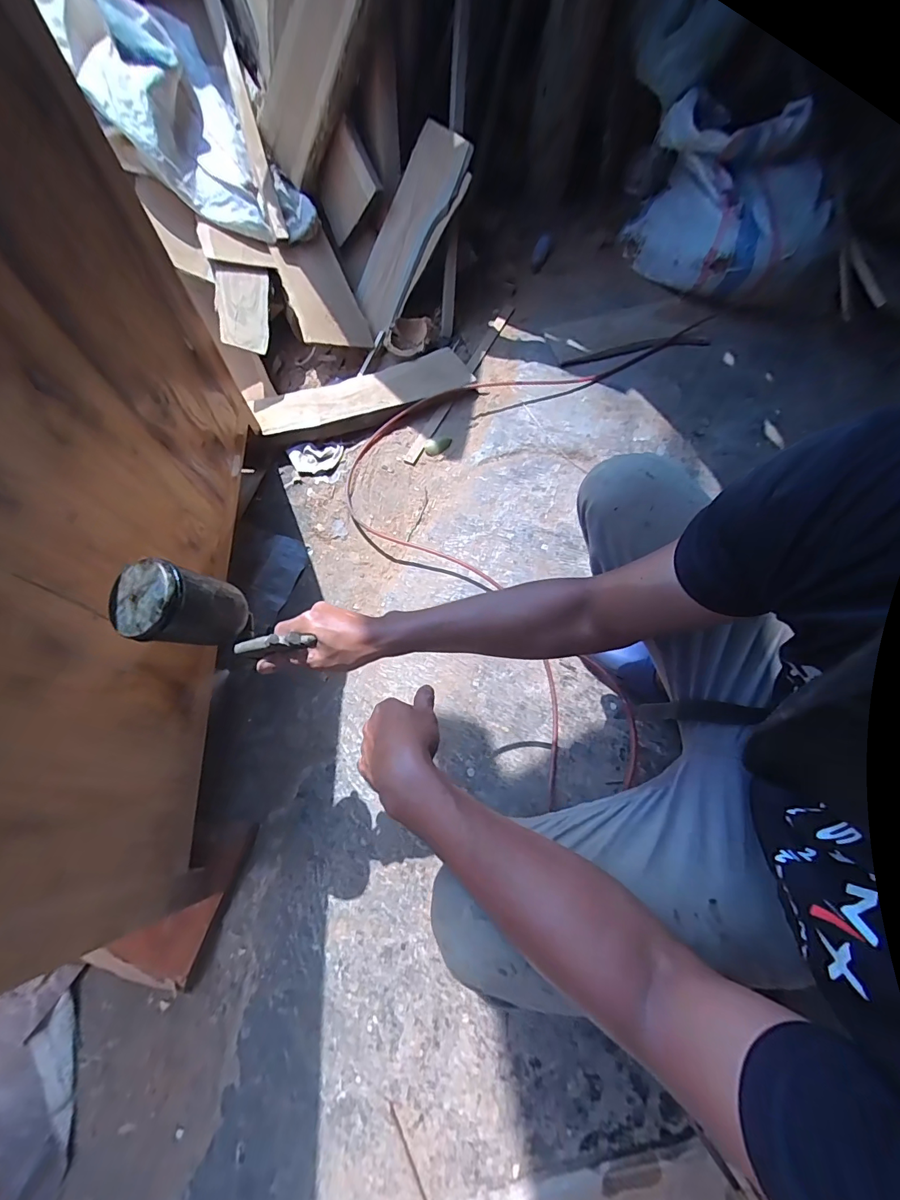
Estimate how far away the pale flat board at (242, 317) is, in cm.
107.4
